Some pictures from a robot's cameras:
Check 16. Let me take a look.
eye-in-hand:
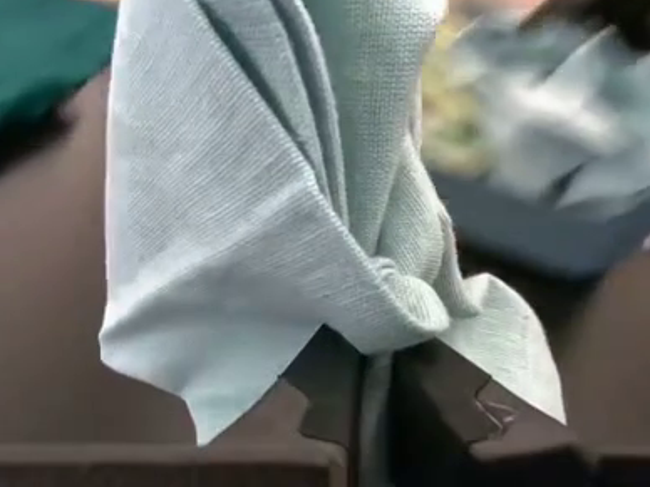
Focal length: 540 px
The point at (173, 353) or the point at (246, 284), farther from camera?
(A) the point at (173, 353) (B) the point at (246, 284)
A

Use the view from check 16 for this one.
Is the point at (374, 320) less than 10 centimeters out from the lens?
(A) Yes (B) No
A

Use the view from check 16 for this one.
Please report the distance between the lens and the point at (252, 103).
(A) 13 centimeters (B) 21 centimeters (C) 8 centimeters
C

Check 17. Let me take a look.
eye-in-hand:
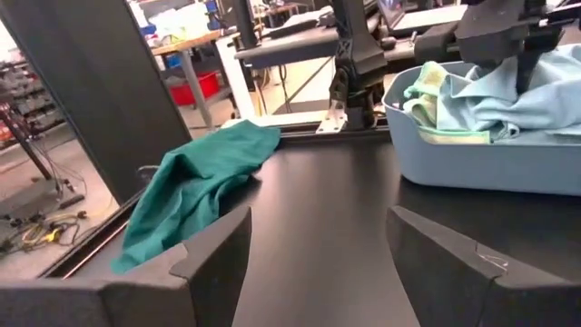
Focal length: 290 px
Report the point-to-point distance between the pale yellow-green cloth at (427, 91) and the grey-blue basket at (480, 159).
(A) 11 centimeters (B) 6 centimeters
A

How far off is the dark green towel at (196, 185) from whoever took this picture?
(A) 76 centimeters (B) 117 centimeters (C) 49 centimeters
C

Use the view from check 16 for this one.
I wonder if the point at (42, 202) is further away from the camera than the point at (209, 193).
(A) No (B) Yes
B

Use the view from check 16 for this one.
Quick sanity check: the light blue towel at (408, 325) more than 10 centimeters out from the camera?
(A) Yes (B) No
B

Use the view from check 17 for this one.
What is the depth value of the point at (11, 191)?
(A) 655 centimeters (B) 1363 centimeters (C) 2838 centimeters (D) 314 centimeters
D

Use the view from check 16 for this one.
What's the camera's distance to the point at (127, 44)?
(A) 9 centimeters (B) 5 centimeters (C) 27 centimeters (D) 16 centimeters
A

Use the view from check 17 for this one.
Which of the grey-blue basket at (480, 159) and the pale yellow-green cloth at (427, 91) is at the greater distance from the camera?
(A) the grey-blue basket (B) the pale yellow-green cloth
B

